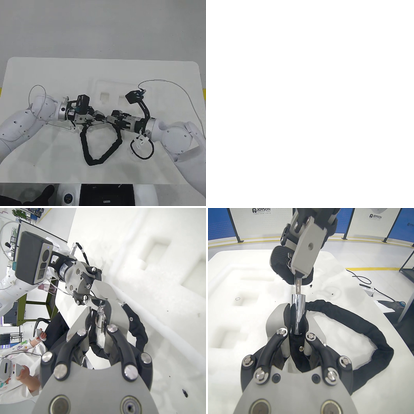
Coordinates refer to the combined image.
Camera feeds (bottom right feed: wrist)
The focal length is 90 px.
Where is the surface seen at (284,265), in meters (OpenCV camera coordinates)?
(-0.028, -0.049, 0.098)

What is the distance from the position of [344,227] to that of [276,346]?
12.512ft

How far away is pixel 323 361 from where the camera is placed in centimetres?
6.8

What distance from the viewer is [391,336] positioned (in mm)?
238

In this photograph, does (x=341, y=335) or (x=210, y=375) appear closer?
(x=210, y=375)

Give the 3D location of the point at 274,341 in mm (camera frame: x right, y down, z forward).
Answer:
(-30, 25, 74)

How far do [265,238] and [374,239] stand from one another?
11.885ft

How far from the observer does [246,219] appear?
191.1 centimetres

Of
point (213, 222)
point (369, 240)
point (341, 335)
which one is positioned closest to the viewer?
point (341, 335)

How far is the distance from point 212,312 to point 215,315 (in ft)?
0.040

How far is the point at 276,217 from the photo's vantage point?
6.881 feet

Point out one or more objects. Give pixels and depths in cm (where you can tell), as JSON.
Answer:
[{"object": "key", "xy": [298, 284]}, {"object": "chrome lock cylinder", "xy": [298, 311], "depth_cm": 11.5}]

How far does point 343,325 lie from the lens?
0.770 feet

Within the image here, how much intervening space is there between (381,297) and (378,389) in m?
1.480

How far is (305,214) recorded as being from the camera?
83 millimetres

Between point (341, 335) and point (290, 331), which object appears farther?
point (341, 335)

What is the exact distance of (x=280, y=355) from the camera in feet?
0.267

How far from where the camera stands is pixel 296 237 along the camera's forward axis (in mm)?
125
